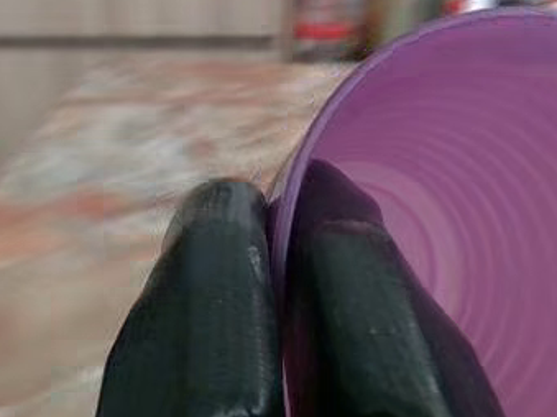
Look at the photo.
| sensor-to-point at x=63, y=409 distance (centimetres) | 32.8 |
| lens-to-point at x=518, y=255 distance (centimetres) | 14.1 |
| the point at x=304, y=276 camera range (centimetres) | 7.2 |
